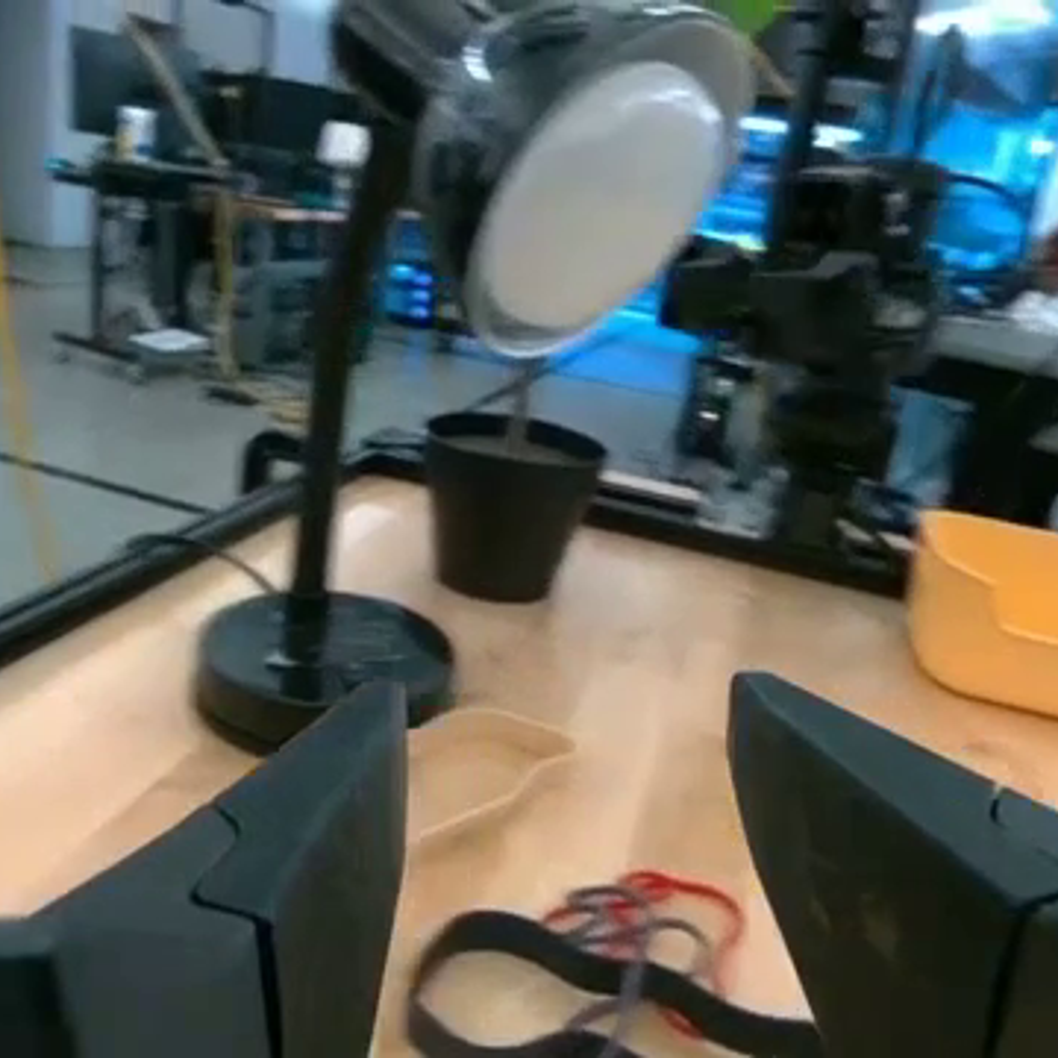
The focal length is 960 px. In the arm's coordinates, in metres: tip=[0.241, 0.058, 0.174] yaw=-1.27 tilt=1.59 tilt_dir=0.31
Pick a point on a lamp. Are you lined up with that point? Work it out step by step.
Lamp: pixel (562, 107)
Where the gripper would land if lowered straight down: below the image
Error right in the image ≈ 0.003 m
Error up in the image ≈ 0.215 m
Image right, in the arm's axes = (cos(yaw), sin(yaw)) = (cos(-1.27), sin(-1.27)) = (0.296, -0.955)
Image up, in the arm's axes = (-sin(yaw), cos(yaw)) = (0.955, 0.296)
Move = error right × image right + error up × image up = 0.003 × (0.296, -0.955) + 0.215 × (0.955, 0.296) = (0.206, 0.061) m
New position = tip + move = (0.241, 0.058) + (0.206, 0.061) = (0.447, 0.119) m
Length of the move = √(0.206² + 0.061²) = 0.215 m
Lined up (within 0.02 m)? 0.215 ≥ 0.02, so no
